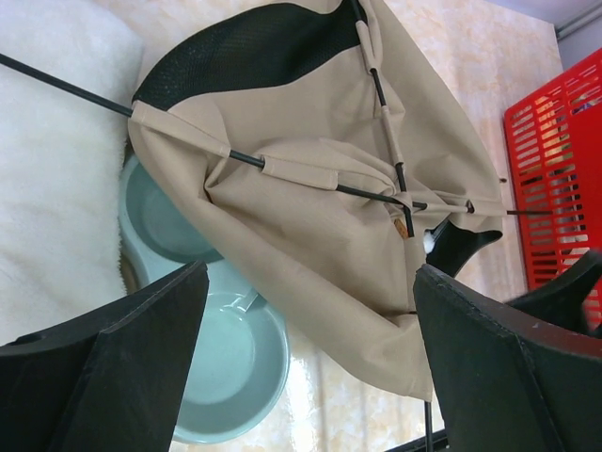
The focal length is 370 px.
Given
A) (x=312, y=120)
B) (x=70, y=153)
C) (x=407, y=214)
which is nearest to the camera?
(x=70, y=153)

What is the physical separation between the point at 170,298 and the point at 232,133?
10.97 inches

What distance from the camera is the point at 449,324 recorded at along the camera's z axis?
4.34 inches

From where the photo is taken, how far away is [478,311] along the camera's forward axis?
0.09 meters

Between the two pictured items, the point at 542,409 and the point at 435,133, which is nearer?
the point at 542,409

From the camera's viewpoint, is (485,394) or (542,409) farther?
(485,394)

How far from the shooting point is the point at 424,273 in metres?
0.14

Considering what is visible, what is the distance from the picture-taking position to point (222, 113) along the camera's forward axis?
1.152 ft

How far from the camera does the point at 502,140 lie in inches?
25.37

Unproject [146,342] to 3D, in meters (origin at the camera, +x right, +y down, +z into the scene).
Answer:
(-0.042, 0.031, 0.097)

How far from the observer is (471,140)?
48.8cm

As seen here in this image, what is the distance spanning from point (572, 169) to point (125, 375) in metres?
0.63

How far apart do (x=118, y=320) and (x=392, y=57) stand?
1.643ft

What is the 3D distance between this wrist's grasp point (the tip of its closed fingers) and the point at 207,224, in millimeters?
155

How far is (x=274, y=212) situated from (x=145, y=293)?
7.94 inches

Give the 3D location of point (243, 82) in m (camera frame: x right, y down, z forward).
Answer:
(-0.065, -0.150, 0.381)

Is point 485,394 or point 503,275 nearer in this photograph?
point 485,394

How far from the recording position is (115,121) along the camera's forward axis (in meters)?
0.29

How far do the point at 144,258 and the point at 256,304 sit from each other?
113 millimetres

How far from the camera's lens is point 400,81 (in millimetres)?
497

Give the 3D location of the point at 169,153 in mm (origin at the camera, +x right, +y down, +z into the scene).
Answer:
(-102, -55, 276)

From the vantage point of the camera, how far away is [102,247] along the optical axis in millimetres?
286

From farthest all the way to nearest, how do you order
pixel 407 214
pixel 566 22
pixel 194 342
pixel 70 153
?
pixel 566 22 → pixel 407 214 → pixel 70 153 → pixel 194 342

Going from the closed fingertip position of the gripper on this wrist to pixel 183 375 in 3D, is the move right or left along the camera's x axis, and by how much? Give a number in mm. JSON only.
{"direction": "left", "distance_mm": 43}

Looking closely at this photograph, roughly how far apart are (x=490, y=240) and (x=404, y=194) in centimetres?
22.0

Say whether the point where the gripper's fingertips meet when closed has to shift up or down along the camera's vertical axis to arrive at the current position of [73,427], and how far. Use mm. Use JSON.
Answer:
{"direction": "down", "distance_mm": 20}

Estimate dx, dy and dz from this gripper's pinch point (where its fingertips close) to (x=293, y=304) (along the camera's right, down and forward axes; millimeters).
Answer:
(-11, 44, 148)
